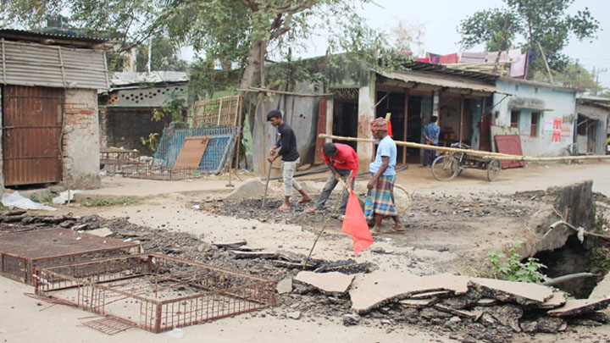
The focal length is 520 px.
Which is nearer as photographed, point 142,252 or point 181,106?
point 142,252

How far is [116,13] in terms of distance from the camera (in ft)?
49.5

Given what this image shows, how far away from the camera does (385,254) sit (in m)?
5.69

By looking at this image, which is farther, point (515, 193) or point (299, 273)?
point (515, 193)

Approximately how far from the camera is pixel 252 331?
11.7 ft

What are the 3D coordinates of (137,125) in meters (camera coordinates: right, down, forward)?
(-6.69, -1.83, 20.62)

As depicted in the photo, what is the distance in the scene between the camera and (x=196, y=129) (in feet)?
49.5

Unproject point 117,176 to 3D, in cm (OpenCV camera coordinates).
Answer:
(-509, 14, 1399)

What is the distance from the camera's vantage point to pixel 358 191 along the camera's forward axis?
11656mm

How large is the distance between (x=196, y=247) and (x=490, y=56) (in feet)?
77.5

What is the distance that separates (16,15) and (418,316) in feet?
48.8

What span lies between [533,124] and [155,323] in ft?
67.8

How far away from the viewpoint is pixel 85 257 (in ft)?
17.9

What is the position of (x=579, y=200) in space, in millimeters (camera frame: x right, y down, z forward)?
(4394, 462, 8273)

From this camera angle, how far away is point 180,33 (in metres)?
15.5

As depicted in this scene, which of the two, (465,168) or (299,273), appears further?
(465,168)

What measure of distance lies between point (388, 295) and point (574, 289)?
5.42 meters

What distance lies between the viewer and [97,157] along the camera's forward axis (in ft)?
35.2

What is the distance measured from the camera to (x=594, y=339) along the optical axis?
3633 millimetres

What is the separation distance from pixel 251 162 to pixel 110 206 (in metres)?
6.80

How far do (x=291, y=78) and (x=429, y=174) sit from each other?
16.9 feet

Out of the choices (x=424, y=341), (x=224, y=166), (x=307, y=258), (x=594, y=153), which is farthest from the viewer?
(x=594, y=153)

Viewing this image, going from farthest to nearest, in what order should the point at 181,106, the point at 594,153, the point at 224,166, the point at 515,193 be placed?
the point at 594,153
the point at 181,106
the point at 224,166
the point at 515,193
